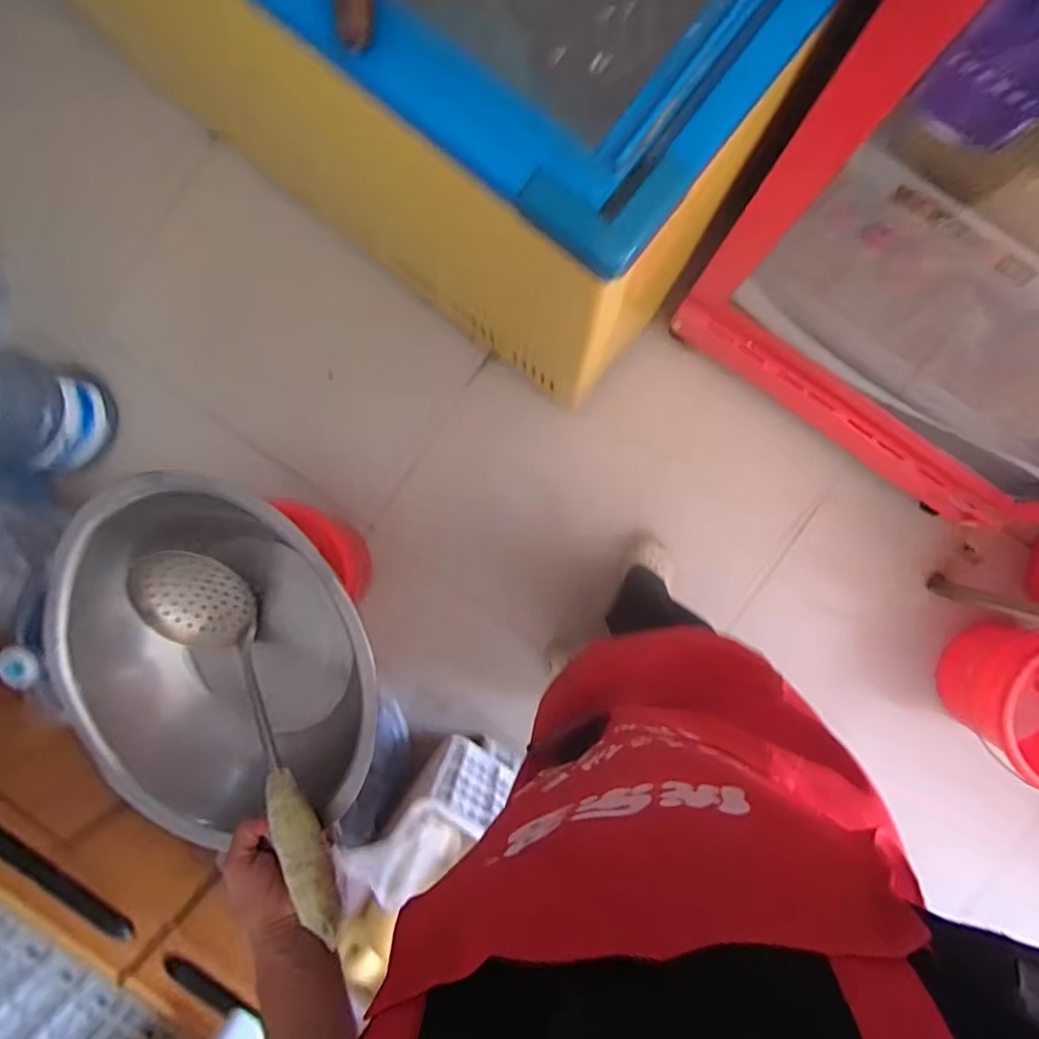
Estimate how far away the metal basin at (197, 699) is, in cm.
51.0
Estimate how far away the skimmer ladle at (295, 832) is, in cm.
49.9
